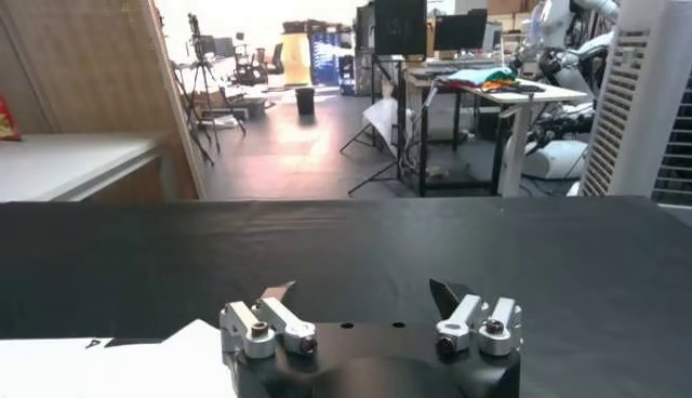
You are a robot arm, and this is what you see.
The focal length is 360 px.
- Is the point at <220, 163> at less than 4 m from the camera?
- Yes.
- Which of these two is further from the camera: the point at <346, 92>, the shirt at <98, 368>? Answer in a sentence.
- The point at <346, 92> is more distant.
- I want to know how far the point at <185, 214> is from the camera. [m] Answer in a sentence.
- The depth is 0.62 m.
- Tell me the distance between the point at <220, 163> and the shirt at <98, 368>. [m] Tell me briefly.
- Around 3.31 m.
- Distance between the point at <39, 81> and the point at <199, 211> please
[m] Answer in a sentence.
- It's about 1.23 m.
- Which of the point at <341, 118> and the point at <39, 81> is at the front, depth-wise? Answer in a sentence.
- The nearer one is the point at <39, 81>.
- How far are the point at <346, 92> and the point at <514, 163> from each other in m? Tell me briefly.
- Roughly 5.19 m.
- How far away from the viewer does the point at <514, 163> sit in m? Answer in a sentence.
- It's roughly 1.62 m from the lens.
